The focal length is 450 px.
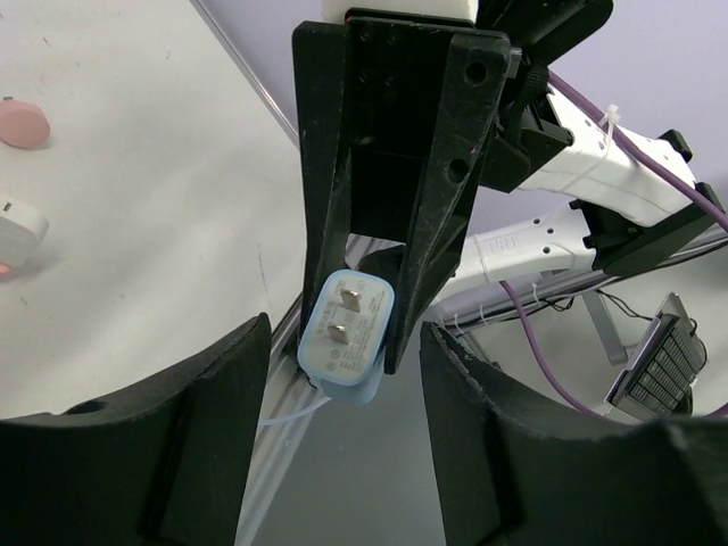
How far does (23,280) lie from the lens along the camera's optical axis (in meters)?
0.342

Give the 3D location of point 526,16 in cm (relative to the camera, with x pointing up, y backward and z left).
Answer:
(12.3, -20.8, -7.7)

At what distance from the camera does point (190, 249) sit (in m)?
0.479

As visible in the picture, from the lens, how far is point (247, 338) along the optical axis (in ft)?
0.399

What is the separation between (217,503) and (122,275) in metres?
0.366

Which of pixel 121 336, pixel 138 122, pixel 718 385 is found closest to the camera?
pixel 121 336

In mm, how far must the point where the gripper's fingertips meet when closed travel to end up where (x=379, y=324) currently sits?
16

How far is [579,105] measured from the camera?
1.079 ft

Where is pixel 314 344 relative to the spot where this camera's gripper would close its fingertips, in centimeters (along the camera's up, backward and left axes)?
(-0.7, -1.0, 1.1)

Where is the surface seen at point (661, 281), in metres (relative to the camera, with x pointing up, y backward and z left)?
(-0.010, -0.778, -0.528)

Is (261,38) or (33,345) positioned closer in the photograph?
(33,345)

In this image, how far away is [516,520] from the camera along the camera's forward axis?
6.3 centimetres

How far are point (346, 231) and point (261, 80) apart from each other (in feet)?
2.125

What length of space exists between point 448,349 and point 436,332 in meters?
0.015

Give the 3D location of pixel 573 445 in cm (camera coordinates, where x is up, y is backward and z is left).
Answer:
(-1.7, -4.3, -2.1)

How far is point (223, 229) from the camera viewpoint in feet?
1.730

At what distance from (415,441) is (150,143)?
537 millimetres

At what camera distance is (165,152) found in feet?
1.639

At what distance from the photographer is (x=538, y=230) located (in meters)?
0.472

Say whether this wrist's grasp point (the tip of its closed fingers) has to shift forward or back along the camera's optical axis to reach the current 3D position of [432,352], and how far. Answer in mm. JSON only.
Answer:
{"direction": "back", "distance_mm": 29}

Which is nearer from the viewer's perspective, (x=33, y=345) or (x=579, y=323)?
(x=33, y=345)

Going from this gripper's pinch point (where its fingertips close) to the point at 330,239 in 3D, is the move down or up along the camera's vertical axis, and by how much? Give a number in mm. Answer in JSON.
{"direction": "up", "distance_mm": 32}

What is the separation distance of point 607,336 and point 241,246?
0.647 meters

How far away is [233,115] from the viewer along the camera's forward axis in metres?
0.622

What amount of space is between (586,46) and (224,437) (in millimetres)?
708

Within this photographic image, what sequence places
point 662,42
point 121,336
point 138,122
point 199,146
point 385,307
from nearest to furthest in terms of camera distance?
point 385,307 → point 121,336 → point 138,122 → point 199,146 → point 662,42
